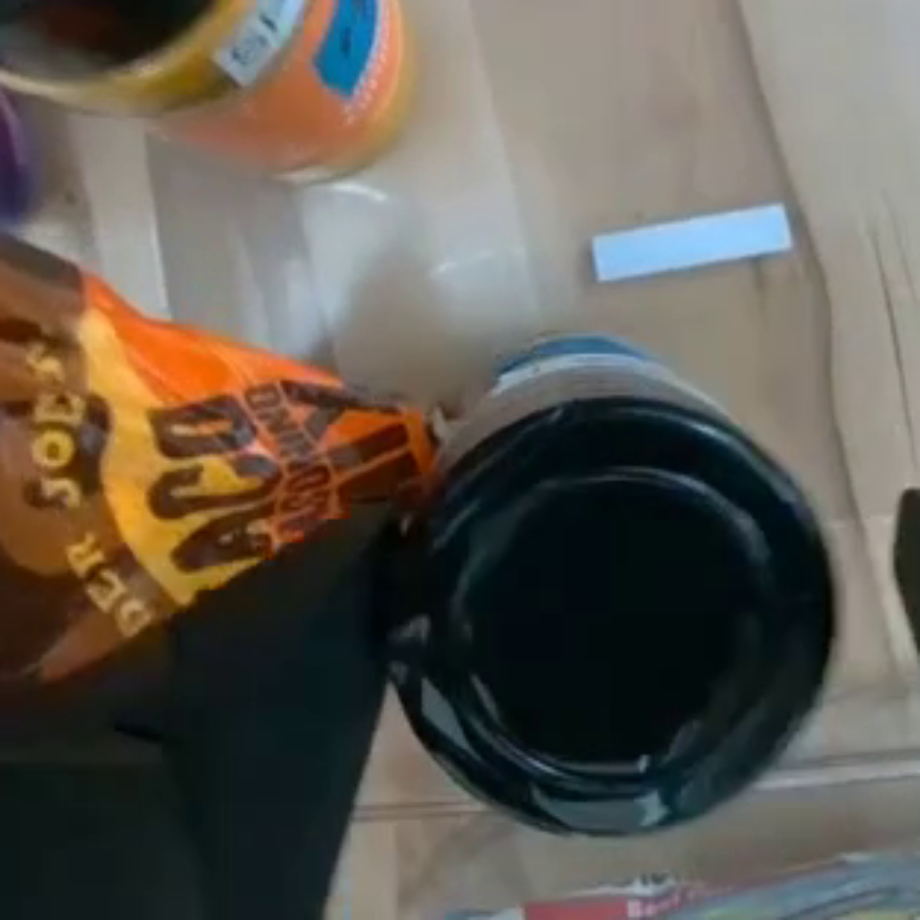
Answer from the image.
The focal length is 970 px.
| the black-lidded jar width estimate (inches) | 1.7 |
